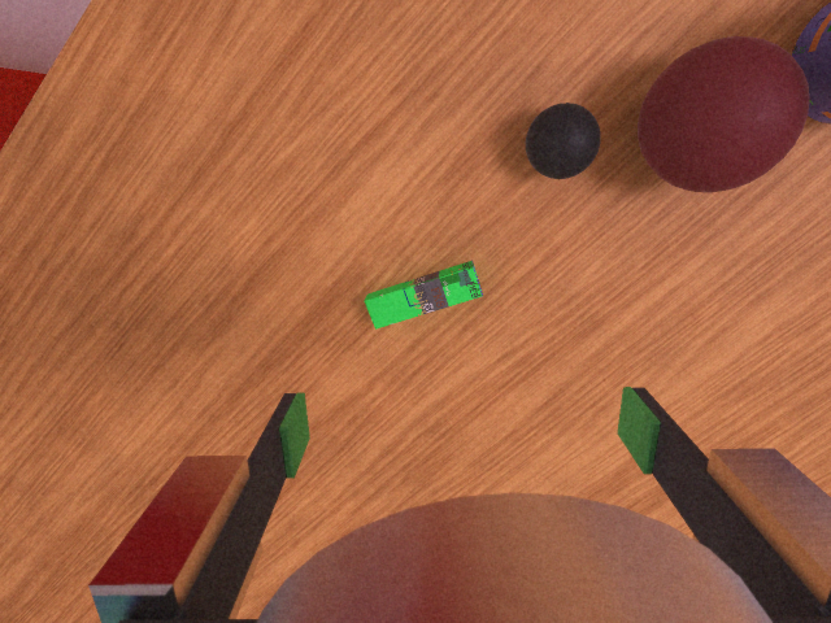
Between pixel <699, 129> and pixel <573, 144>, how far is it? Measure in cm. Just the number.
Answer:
5.6
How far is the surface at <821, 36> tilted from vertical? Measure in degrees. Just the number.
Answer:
0
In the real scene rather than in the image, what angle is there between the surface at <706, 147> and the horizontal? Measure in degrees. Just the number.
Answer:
36
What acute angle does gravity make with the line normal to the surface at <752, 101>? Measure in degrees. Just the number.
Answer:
11
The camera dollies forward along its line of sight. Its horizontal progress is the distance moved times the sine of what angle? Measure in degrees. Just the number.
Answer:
21
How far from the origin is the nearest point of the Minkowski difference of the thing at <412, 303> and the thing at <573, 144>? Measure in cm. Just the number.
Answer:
6.6
